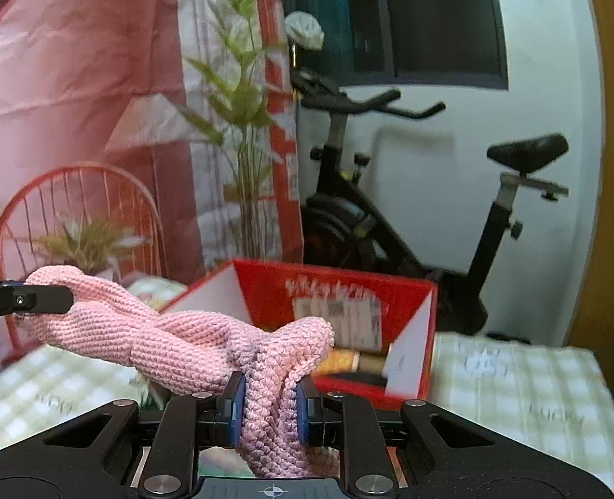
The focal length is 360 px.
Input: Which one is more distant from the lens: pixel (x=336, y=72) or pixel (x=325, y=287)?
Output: Pixel (x=336, y=72) is the more distant one.
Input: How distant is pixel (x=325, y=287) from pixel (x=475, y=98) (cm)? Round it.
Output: Looks like 101 centimetres.
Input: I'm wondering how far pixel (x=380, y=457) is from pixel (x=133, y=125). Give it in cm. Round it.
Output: Around 82 centimetres.
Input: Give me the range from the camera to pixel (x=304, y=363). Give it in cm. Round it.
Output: It's about 13 centimetres away.
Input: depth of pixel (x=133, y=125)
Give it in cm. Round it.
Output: Around 70 centimetres.
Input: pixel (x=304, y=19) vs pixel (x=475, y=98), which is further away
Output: Pixel (x=304, y=19) is further.
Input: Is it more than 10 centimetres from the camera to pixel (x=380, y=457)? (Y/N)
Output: N
